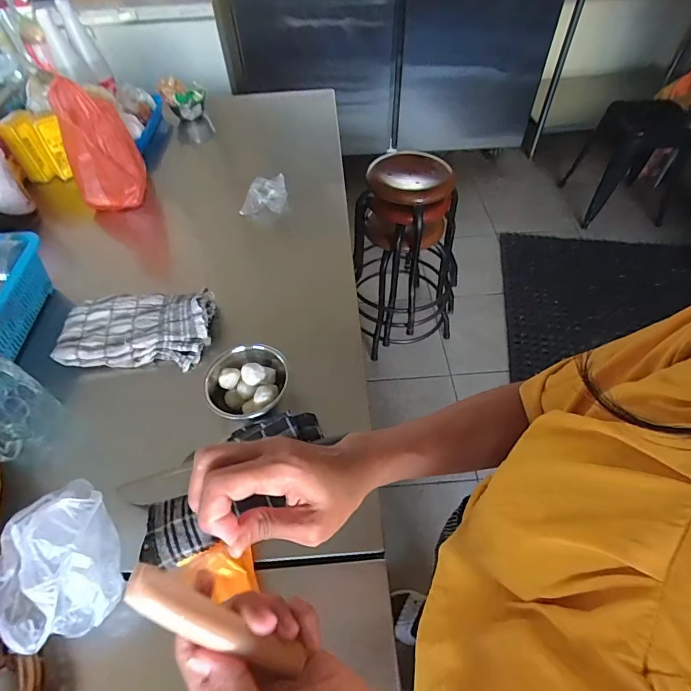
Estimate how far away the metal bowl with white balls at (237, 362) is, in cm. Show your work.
Edge pixels: (204, 382), (287, 382)
Real size ~ 11.1 cm
Size in pixels = 287 - 204 = 83 px
Focal length ~ 420 px
Depth = focal length * real size / size in pixels = 420 * 11.1 / 83 = 56.2 cm
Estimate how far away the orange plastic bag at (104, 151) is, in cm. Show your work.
Edge pixels: (60, 75), (108, 211)
Real size ~ 28.1 cm
Size in pixels = sqrt((108 - 60)**2 + (211 - 75)**2) = 144 px
Depth = focal length * real size / size in pixels = 420 * 28.1 / 144 = 82.0 cm
